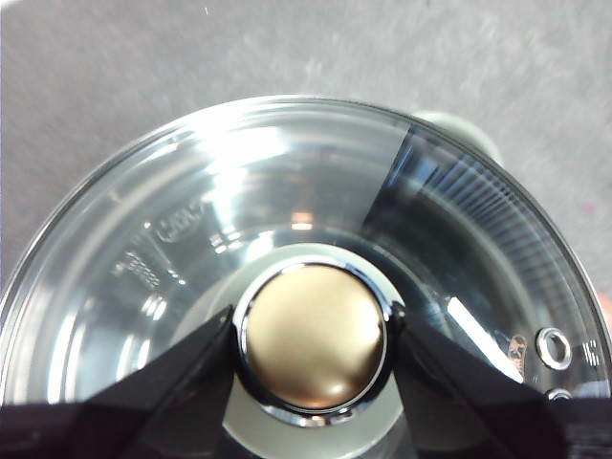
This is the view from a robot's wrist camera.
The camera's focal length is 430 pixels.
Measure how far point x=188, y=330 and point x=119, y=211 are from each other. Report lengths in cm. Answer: 6.8
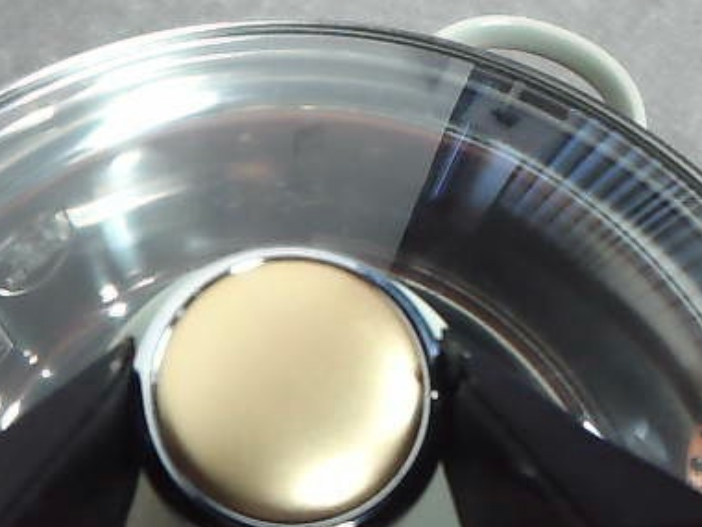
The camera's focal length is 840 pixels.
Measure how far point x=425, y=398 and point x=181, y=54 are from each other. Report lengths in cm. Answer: 14.4
